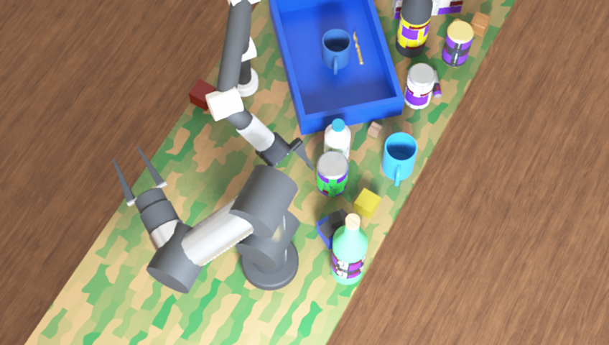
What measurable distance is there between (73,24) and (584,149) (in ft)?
6.168

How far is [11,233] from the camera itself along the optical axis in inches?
129.31

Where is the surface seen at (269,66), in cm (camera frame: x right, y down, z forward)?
(-9.0, -27.4, 256.9)

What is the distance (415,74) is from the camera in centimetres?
241.8

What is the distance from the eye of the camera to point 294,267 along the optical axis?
229.7cm

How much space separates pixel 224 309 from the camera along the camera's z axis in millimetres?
2290

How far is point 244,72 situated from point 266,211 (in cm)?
60.0

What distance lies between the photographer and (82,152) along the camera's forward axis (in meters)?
3.414

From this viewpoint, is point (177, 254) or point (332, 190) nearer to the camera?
point (177, 254)

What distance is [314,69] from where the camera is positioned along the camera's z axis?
2.562 metres

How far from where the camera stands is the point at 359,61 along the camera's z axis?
256.3 centimetres

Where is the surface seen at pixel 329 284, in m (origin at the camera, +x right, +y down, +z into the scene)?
(0.058, 0.261, 2.317)

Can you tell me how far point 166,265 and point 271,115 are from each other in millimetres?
628

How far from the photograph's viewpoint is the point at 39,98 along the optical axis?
11.492 feet

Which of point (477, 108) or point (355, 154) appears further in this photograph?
point (477, 108)

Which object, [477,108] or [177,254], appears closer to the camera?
[177,254]

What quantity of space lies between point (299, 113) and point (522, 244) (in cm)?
118.3
